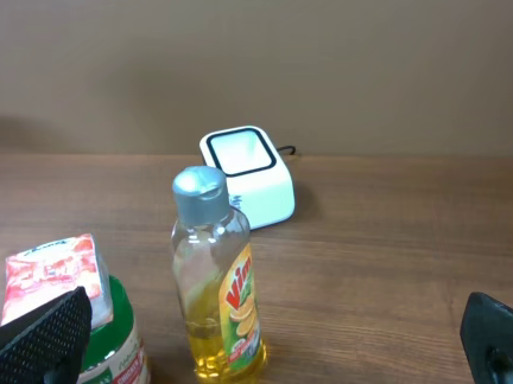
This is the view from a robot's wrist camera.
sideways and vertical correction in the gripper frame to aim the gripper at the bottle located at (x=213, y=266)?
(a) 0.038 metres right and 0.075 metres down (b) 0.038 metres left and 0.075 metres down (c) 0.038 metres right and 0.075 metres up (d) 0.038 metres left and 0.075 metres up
(b)
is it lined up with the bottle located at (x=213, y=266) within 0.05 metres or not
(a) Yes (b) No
(b)
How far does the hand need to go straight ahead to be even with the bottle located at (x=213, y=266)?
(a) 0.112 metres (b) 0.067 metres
(a)
